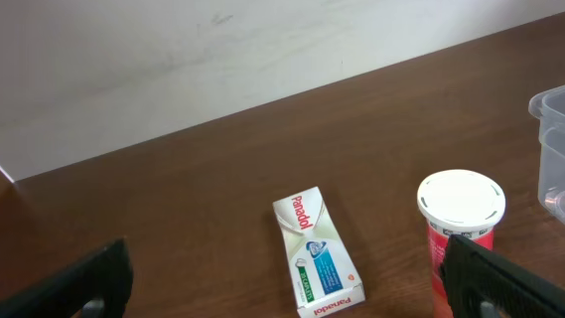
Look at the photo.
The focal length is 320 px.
Q1. which direction does the white Panadol box seen at <325, 277> need to be dragged to reach the white cap seen at <460, 195>, right or left?
A1. right

Q2. If someone slid the white cap seen at <460, 195> over to the white Panadol box seen at <325, 277>, would it travel up or down in the frame?
A2. down

Q3. If the gripper picked up the white cap seen at <460, 195>, would it bring it closer to the camera or farther from the camera to place it at the white Panadol box seen at <325, 277>?
A3. farther

